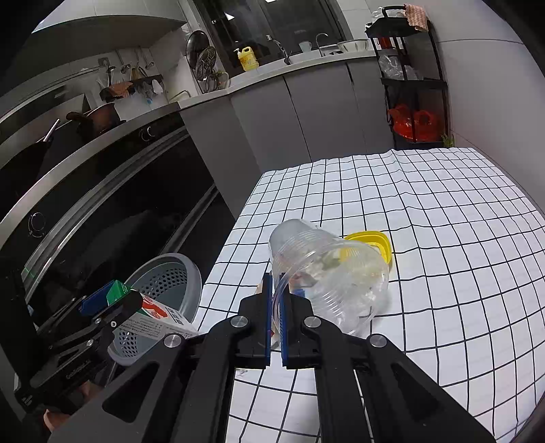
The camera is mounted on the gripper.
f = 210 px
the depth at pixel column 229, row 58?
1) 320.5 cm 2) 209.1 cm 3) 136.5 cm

3

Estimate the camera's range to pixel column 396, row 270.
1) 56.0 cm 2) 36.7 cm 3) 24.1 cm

3

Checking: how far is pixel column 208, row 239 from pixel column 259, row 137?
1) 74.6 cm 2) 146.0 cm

1

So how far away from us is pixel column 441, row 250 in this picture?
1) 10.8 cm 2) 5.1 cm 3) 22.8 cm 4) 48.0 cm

3

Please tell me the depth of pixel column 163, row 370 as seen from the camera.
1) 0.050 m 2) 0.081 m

1

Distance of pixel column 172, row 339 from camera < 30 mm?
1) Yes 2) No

2

